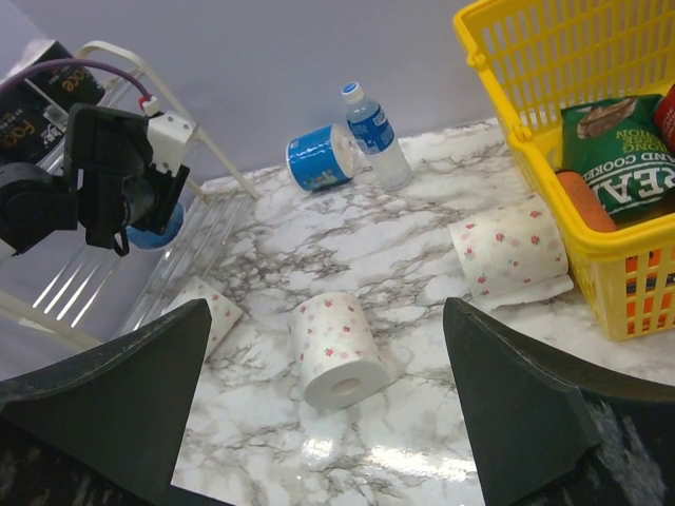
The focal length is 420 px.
I need the width of the white red-dotted paper towel roll located at <339, 358>.
1. 7.2 inches 2. 3.9 inches 3. 2.1 inches

2

I'm curious how long the white red-dotted paper towel roll located at <339, 358> is.
1. 12.6 inches 2. 5.9 inches

2

How far is it from the green packet located at <613, 144> over to the white red-dotted paper towel roll located at <339, 358>?
1. 26.1 inches 2. 17.2 inches

2

what is distance of the green packet to the camera
1. 14.1 inches 2. 9.8 inches 3. 29.6 inches 4. 20.5 inches

4

